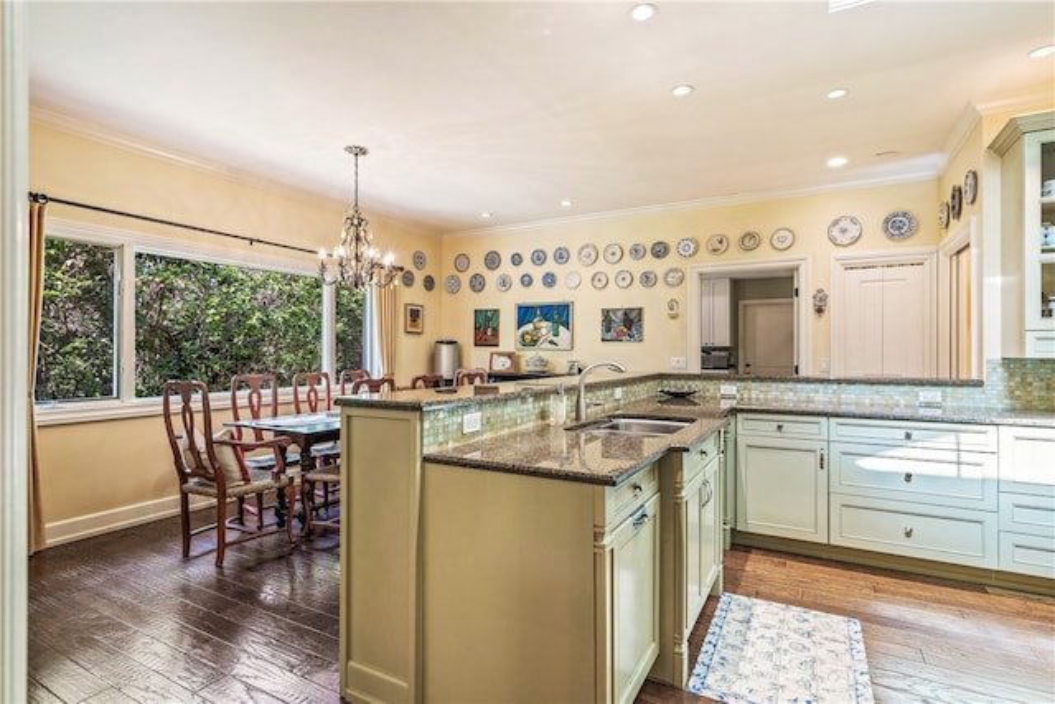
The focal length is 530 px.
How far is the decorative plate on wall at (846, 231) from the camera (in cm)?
484.0
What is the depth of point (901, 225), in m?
4.617
